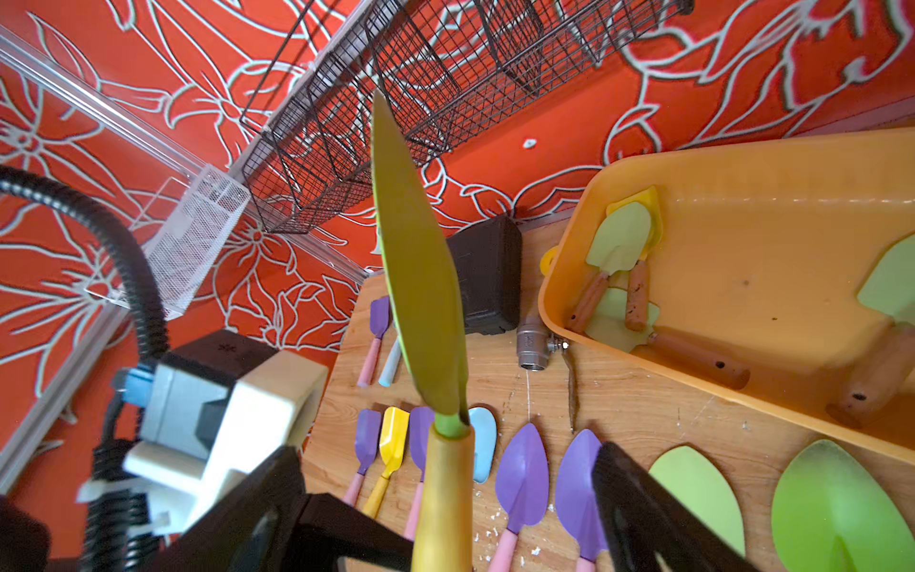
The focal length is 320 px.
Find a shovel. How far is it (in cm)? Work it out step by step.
Pixel: (522, 477)
Opposite edges: (497, 496), (547, 500)
Span in the image = sqrt((547 - 497)**2 + (500 - 496)**2) = 50 px
Real span ~ 6.3 cm
Distance from the camera = focal length * real span / span in the image = 320 * 6.3 / 50 = 40.3 cm
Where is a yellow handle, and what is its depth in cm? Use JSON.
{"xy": [373, 505], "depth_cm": 51.5}
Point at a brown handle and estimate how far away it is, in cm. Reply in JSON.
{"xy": [668, 342], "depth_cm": 34.6}
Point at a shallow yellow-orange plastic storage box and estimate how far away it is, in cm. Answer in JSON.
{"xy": [786, 215], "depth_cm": 34.4}
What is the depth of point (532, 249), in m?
0.569
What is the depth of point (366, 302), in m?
0.860
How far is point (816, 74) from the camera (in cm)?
34.2
